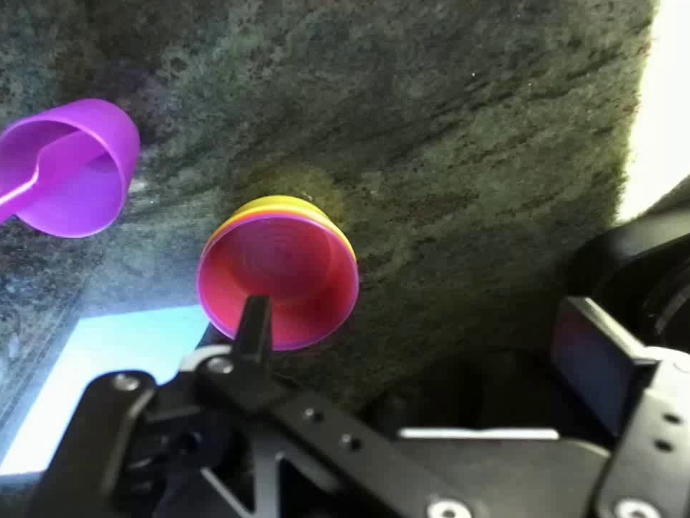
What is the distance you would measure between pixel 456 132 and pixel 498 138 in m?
0.033

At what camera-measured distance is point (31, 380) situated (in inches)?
19.29

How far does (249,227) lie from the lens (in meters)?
0.418

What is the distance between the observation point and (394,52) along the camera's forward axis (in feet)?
1.206

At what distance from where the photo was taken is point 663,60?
0.389m

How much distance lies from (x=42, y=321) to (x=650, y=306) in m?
0.523

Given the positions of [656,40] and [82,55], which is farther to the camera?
[656,40]

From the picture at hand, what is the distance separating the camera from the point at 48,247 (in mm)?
418

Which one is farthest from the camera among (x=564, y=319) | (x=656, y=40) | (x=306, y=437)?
(x=656, y=40)

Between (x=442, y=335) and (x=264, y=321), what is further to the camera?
(x=442, y=335)

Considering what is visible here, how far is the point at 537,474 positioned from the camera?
0.089 meters

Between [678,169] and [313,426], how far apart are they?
452 mm

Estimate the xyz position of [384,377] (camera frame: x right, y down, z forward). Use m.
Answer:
(0.039, 0.119, 0.534)

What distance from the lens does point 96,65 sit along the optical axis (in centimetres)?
35.2

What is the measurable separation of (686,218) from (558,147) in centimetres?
12.2

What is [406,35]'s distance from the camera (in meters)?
0.363

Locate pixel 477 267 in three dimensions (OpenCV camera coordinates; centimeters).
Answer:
(11.6, 0.8, 47.2)

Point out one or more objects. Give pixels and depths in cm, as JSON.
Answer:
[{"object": "dark speckled counter", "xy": [459, 108], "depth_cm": 39.3}, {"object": "purple cup", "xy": [114, 137], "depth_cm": 32.4}]
